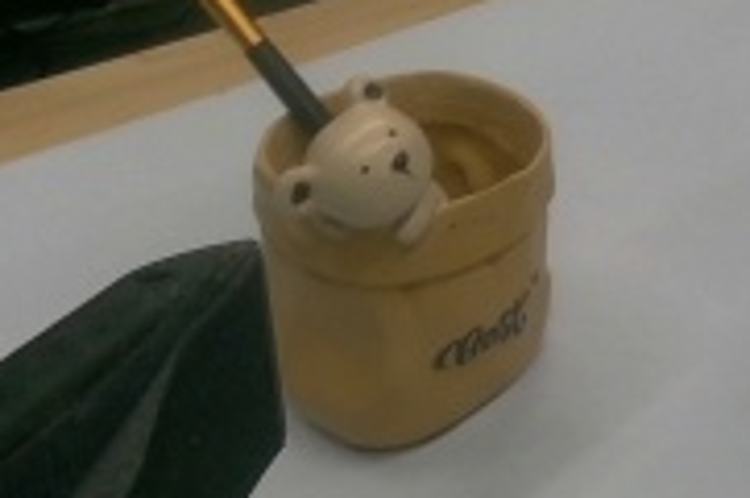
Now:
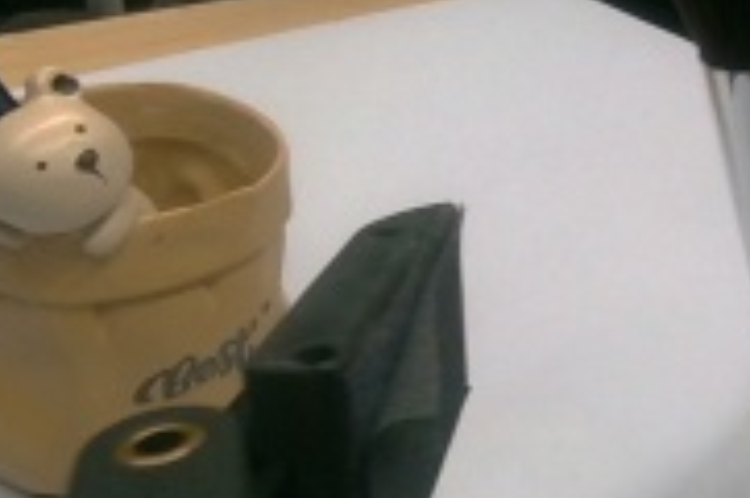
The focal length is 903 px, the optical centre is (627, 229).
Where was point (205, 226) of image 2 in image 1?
[488, 210]
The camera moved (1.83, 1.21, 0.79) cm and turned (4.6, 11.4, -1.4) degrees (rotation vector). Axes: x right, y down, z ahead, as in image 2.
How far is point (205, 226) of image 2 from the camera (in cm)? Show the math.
In image 1: (488, 210)
Lens distortion: small
Without the rotation = (488, 210) rotated by (-4.6, -11.4, 1.4) degrees = (295, 278)
Disparity in x = 295 - 205 = 90 px
Pixels from centre = 295 - 627 = -332 px
Depth = (focal length * move right - pixels from centre * move ahead) / disparity = (903 * 1.83 - (-332) * 0.79) / 90 = (1652.49 - (-262.28)) / 90 = 1914.77 / 90 = 21.3 cm
